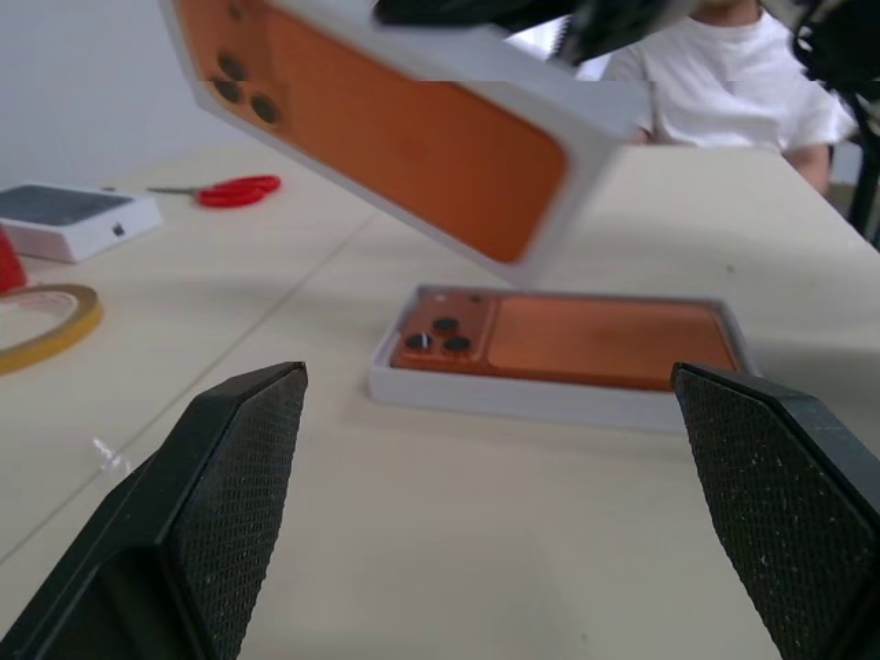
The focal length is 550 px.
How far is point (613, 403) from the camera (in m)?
0.237
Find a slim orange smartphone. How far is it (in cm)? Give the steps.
Position in the image: (530, 330)
Edges: (402, 331), (733, 349)
Apparent size = √((733 − 402)² + (349 − 331)²) = 331 px
Physical size ≈ 15.9 cm
Depth = focal length × physical size / apparent size = 550 × 15.9 / 331 = 26.4 cm
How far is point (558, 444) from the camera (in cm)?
23.3
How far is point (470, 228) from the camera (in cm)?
20.8
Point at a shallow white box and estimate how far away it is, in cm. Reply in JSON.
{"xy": [509, 398], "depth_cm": 24.8}
